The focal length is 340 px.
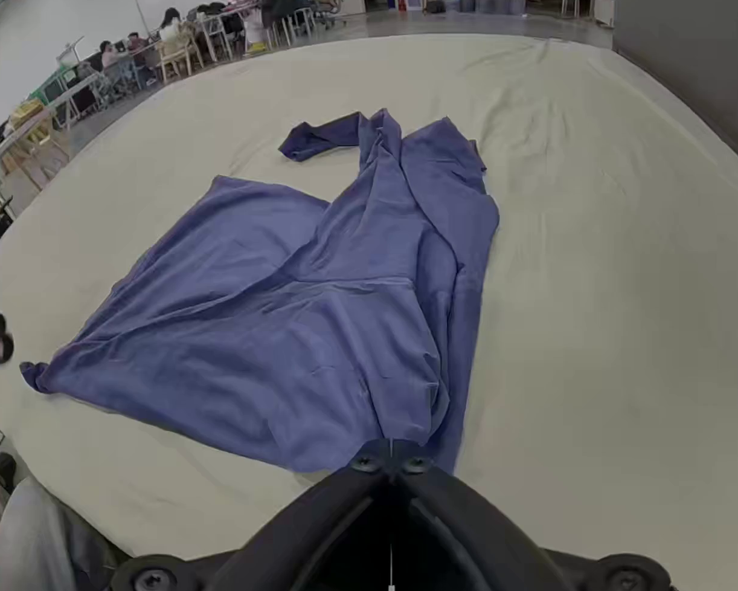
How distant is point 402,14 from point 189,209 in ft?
20.85

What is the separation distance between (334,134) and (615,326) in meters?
0.43

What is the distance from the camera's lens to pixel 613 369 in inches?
8.43

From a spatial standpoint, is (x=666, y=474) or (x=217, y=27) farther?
(x=217, y=27)

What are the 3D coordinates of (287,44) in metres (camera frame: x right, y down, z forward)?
(-1.206, -3.552, 3.955)

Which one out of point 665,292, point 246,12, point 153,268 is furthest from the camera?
point 246,12

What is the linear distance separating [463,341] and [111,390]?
0.33 metres

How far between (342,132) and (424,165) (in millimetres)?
161

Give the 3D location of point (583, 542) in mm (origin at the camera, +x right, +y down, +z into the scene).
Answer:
(132, 157, 150)

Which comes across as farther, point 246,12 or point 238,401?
point 246,12

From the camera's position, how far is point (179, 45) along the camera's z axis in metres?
3.70

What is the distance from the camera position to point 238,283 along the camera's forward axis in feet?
1.03

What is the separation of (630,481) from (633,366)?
0.09m

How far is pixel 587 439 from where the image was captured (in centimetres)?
19.0

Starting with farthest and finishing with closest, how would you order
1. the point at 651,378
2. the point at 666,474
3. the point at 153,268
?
the point at 153,268 > the point at 651,378 > the point at 666,474

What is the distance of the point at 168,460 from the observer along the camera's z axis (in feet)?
0.75

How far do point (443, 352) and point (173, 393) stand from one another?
23.1 cm

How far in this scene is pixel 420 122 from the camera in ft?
1.61

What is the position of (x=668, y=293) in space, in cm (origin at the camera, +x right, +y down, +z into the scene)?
(27.8, -0.1, 23.8)

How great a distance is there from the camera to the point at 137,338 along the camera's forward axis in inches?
11.65

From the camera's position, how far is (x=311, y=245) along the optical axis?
1.074 feet

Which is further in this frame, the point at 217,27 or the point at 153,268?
the point at 217,27

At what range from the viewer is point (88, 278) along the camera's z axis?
0.40 meters
